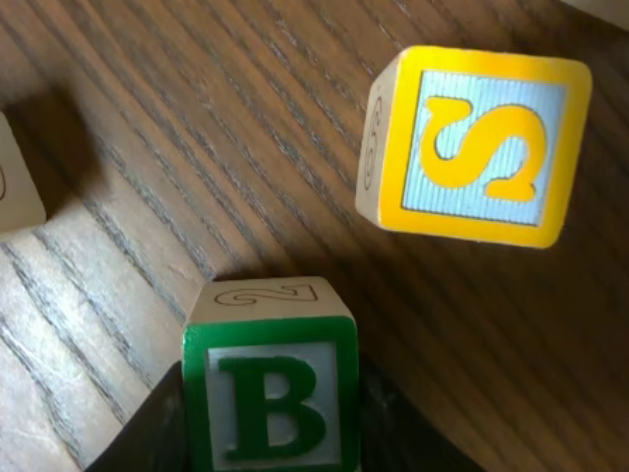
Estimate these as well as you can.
Prompt: Which way should you move, and how far in each direction, so you point directly at the block at pixel (474,124)? Round it. Use a full sentence.
Response: To point right at the block at pixel (474,124), I need to shift 1 in to the right and 2 in up.

Prompt: Give the depth of the block at pixel (474,124) relative to the camera. Round it. Use a full sentence.
Response: By my estimate, the block at pixel (474,124) is 3 in from the camera.

